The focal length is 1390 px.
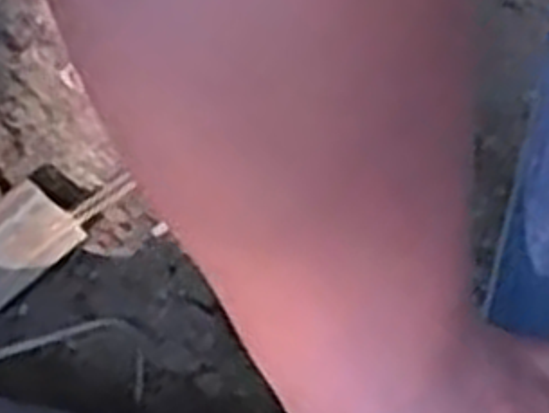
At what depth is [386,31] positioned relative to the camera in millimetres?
260

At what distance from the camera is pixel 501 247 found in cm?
45.8

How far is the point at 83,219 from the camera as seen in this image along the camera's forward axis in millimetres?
564

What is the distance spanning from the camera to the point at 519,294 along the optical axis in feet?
1.474

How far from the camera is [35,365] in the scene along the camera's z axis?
1.774ft

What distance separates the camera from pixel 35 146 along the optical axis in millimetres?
580

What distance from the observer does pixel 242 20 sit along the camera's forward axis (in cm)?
25.2

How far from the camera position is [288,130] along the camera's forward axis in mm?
270

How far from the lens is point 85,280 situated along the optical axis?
0.554 meters
